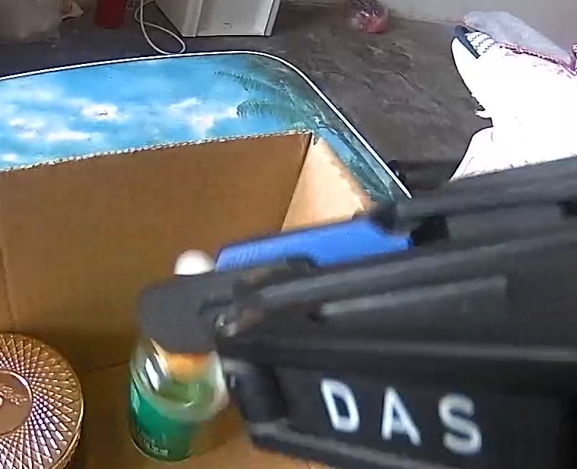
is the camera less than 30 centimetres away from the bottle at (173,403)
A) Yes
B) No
A
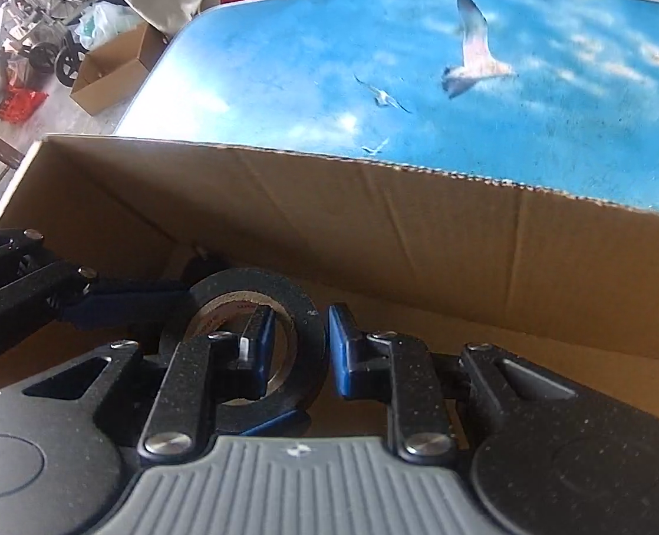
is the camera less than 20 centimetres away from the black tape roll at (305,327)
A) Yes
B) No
A
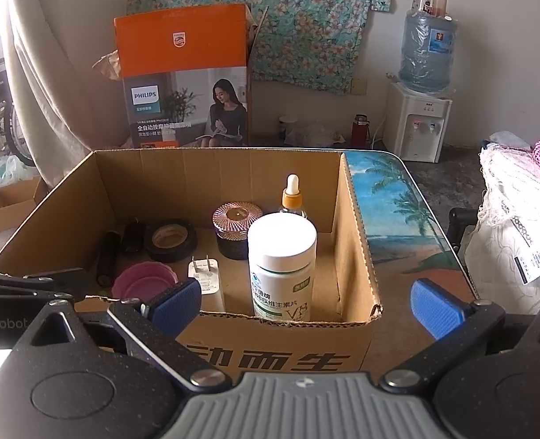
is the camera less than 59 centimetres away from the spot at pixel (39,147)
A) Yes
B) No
B
